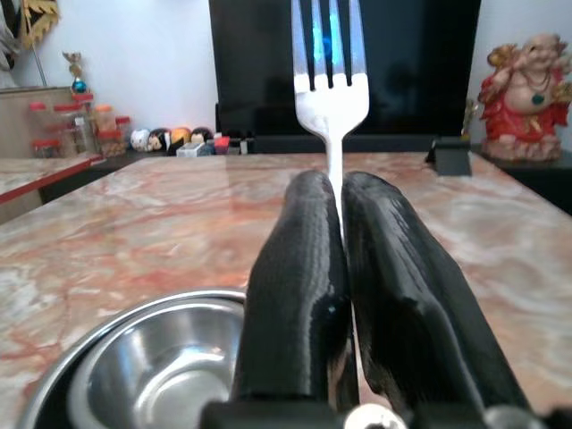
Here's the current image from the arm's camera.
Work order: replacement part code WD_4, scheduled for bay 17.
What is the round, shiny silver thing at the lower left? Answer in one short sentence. It is a metal bowl.
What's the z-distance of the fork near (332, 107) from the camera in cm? Its depth is about 11.7 centimeters.
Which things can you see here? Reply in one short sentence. I can see a fork held in black gripper fingers, a metal bowl, a marbled tabletop, a dark screen, a laughing statue and some jars with red lids.
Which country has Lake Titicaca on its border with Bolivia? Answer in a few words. Peru
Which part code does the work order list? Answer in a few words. WD_4
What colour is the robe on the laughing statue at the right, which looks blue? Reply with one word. Red
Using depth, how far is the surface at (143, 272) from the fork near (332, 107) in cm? They're about 36.3 centimeters apart.
